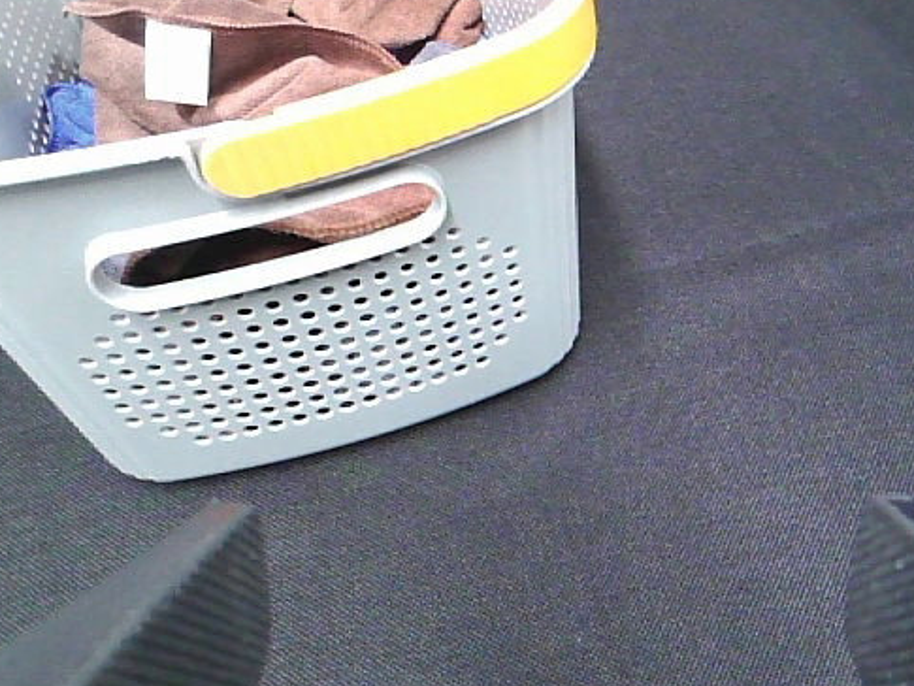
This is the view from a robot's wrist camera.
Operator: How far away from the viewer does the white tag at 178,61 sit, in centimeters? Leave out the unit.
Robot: 41.4
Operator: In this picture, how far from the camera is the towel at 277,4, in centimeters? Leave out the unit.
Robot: 58.4
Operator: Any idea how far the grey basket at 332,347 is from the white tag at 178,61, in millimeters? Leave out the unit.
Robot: 153
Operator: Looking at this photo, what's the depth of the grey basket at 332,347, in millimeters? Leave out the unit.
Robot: 372
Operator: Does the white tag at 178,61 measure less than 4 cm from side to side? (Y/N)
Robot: Y
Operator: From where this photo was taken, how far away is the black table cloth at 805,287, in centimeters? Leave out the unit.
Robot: 47.5
